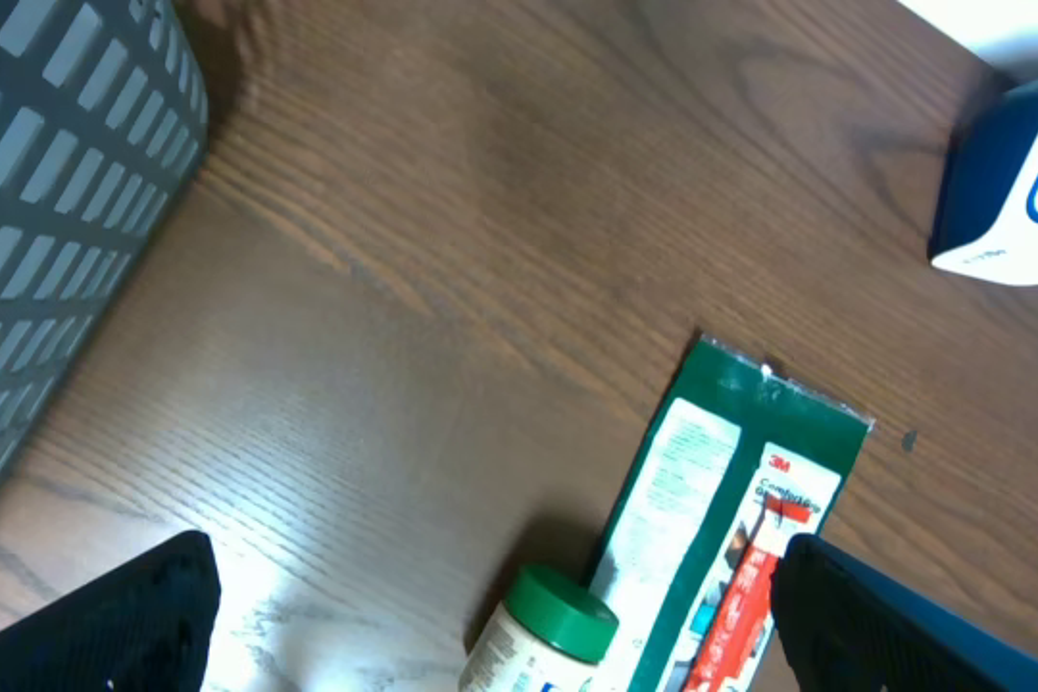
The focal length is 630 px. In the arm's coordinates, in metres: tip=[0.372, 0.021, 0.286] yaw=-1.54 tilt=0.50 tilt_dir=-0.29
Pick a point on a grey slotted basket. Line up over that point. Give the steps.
Grey slotted basket: pixel (39, 102)
Spot straight below the gripper: (404, 408)
Gap right in the image: about -0.119 m
Gap up in the image: about 0.108 m
Image right, in the arm's axes = (cos(yaw), sin(yaw)) = (cos(-1.54), sin(-1.54)) = (0.031, -1.000)
Image up, in the arm's axes = (-sin(yaw), cos(yaw)) = (1.000, 0.031)
Move = gap right * image right + gap up * image up = -0.119 * (0.031, -1.000) + 0.108 * (1.000, 0.031) = (0.104, 0.122) m
Goal = tip + move = (0.372, 0.021) + (0.104, 0.122) = (0.476, 0.143) m
Distance to move = sqrt(0.104^2 + 0.122^2) = 0.160 m
Lined up to begin with (within 0.02 m)? 0.160 >= 0.02, so no
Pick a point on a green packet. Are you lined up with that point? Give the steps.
Green packet: pixel (752, 441)
Spot straight below the gripper: (404, 408)
Gap right in the image: about 0.226 m
Gap up in the image: about -0.021 m
Image right, in the arm's axes = (cos(yaw), sin(yaw)) = (cos(-1.54), sin(-1.54)) = (0.031, -1.000)
Image up, in the arm's axes = (-sin(yaw), cos(yaw)) = (1.000, 0.031)
Move = gap right * image right + gap up * image up = 0.226 * (0.031, -1.000) + (-0.021) * (1.000, 0.031) = (-0.014, -0.227) m
Goal = tip + move = (0.372, 0.021) + (-0.014, -0.227) = (0.358, -0.206) m
Distance to move = sqrt((-0.014)^2 + (-0.227)^2) = 0.227 m
Lined up (within 0.02 m)? 0.227 >= 0.02, so no
